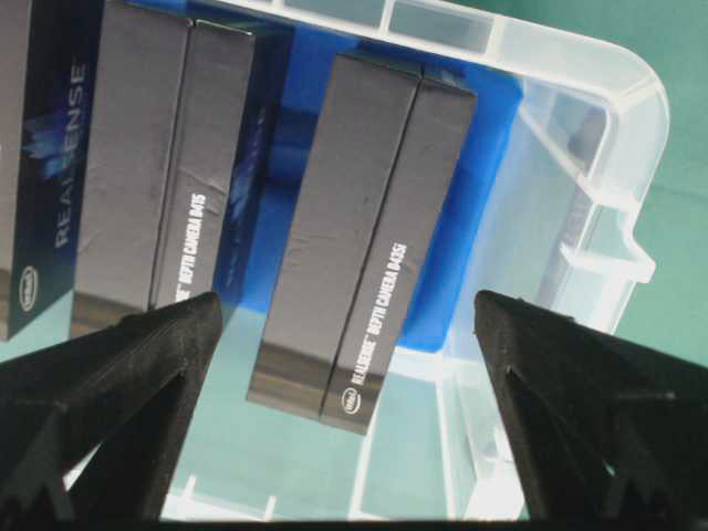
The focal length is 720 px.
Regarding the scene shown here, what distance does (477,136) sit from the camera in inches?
12.88

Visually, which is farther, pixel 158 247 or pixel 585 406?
pixel 158 247

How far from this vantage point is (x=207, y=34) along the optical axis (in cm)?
24.9

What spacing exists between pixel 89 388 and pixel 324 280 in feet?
0.570

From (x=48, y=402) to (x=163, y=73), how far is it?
0.185 meters

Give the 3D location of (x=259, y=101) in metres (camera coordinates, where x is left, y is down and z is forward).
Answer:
(0.036, -0.070, 0.289)

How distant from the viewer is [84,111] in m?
0.323

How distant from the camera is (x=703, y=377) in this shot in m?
0.099

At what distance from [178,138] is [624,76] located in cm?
15.3

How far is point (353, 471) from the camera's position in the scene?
1.068ft

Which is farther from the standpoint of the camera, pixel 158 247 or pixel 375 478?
pixel 375 478

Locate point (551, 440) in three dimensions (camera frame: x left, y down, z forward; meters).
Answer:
(-0.035, 0.029, 0.125)

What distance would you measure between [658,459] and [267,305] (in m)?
0.309

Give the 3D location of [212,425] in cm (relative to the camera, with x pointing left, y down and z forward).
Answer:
(6.4, 7.0, 33.6)

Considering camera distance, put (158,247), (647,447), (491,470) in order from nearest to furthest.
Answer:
(647,447)
(491,470)
(158,247)

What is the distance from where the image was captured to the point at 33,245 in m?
0.307

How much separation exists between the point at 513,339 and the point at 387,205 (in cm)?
13.0

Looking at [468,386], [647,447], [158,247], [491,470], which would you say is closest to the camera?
[647,447]

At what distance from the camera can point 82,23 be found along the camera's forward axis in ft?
0.965

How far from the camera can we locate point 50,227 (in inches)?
12.56

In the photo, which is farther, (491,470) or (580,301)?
(491,470)

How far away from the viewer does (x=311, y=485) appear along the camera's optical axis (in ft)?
1.033

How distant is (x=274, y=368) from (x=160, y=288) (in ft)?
0.182
